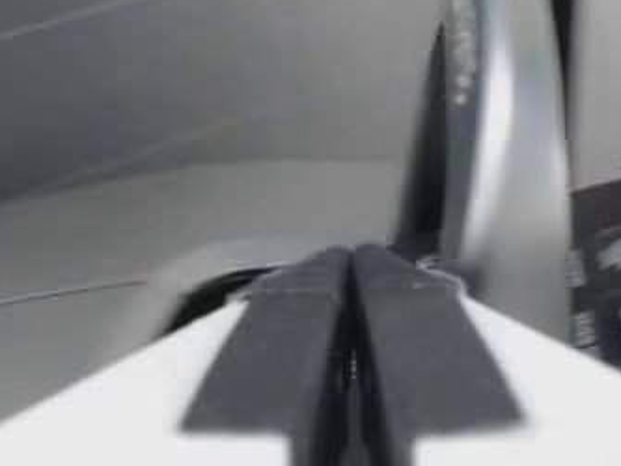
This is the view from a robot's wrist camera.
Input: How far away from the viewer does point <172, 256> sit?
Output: ~28 centimeters.
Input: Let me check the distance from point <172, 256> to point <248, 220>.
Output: ~3 centimeters.
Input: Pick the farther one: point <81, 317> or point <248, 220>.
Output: Point <248, 220>.
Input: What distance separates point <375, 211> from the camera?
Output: ~30 centimeters.
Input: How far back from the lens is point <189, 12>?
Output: ~34 centimeters.
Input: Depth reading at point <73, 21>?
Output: ~32 centimeters.
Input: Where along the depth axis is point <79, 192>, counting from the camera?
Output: ~32 centimeters.
